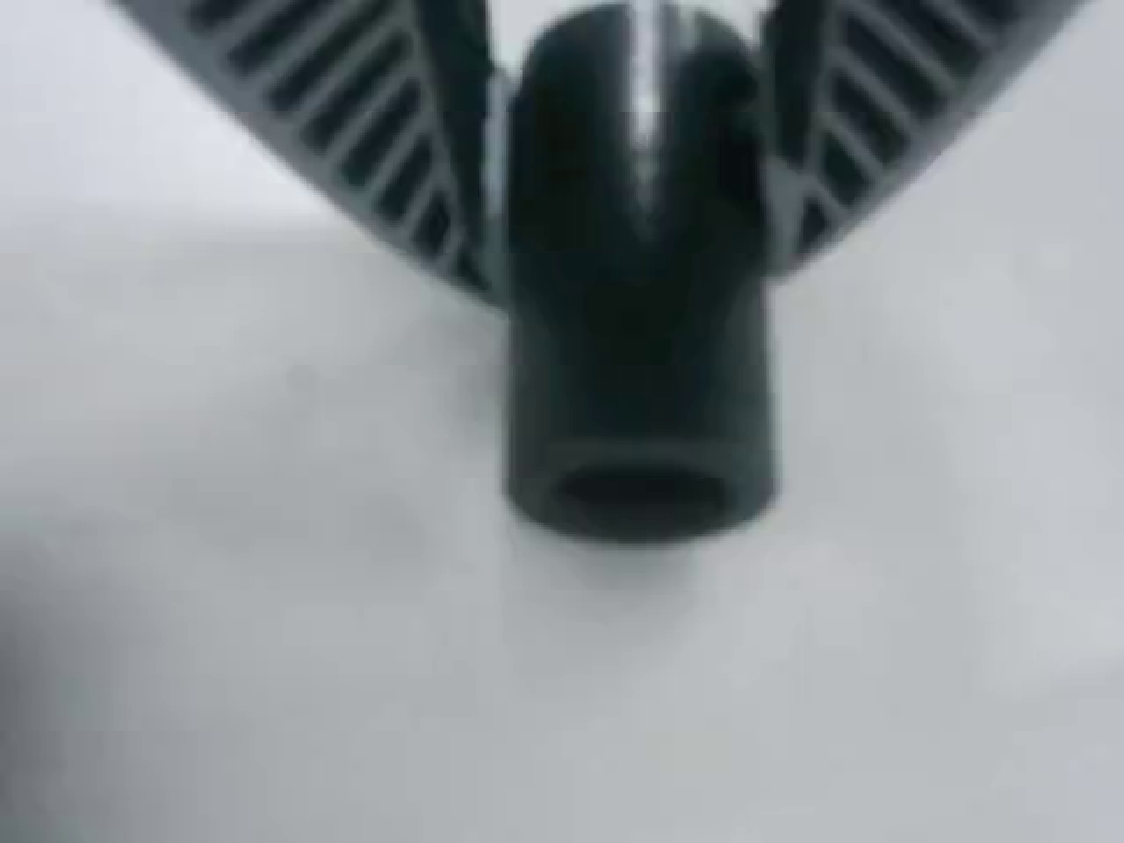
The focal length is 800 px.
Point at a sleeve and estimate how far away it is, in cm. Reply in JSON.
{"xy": [641, 369], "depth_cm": 11.2}
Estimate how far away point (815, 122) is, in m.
0.100
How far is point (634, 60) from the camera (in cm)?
12.0
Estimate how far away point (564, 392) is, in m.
0.116
